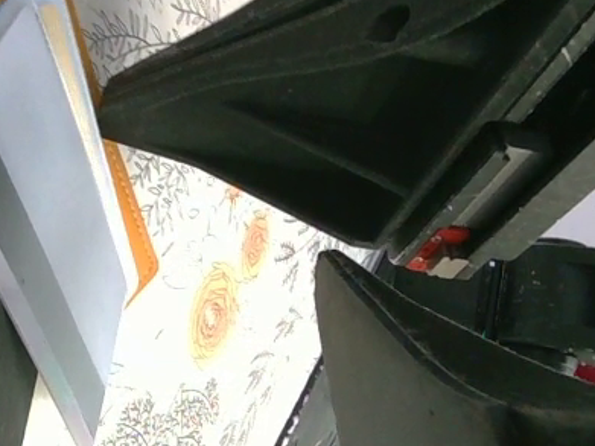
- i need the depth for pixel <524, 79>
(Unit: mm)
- 127 mm
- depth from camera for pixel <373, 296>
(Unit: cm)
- 11.4 cm
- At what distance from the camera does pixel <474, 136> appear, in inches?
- 5.5 in
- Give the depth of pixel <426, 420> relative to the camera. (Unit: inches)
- 3.4 in
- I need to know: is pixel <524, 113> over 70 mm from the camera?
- Yes
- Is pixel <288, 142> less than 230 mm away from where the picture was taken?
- Yes
